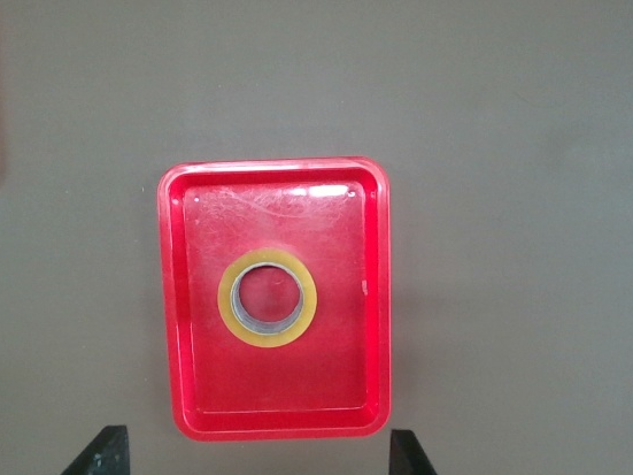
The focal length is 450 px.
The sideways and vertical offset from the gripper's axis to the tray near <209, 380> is 90 mm to the left and 115 mm down.
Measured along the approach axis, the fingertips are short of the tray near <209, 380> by 388 mm.
